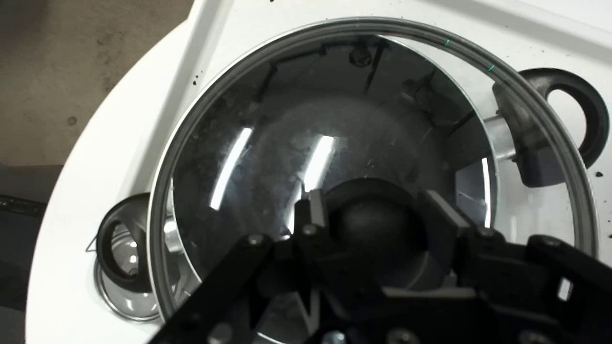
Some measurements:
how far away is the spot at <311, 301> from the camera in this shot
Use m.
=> Depth: 0.108 m.
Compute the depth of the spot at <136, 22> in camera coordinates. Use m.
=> About 1.184 m.
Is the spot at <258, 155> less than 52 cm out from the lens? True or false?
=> True
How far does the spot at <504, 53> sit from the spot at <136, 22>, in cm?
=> Around 120.8 cm, point to point.
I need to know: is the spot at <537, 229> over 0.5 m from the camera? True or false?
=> False
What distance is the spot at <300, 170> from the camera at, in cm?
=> Maybe 21.4 cm.
